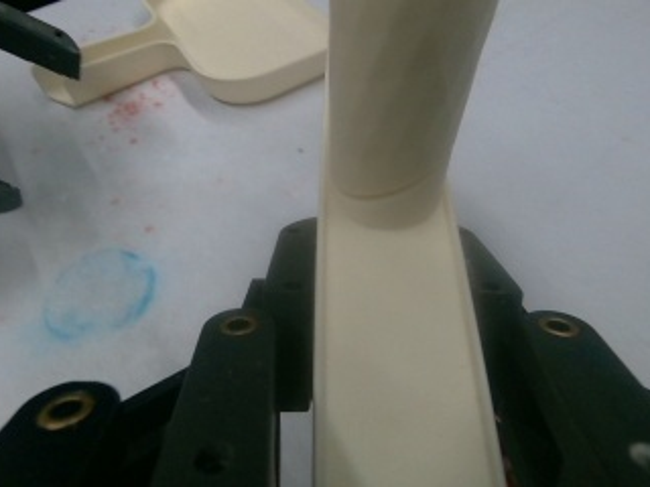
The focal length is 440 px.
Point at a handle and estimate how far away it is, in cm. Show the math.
Location: (122, 59)
Edges: (43, 90), (174, 41)
Size in pixels = √((174 − 43)² + (90 − 41)²) = 140 px
Actual size ≈ 8.6 cm
Depth = focal length × actual size / size in pixels = 440 × 8.6 / 140 = 27.0 cm
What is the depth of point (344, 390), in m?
0.070
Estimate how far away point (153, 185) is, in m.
0.226
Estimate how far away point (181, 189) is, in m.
0.222
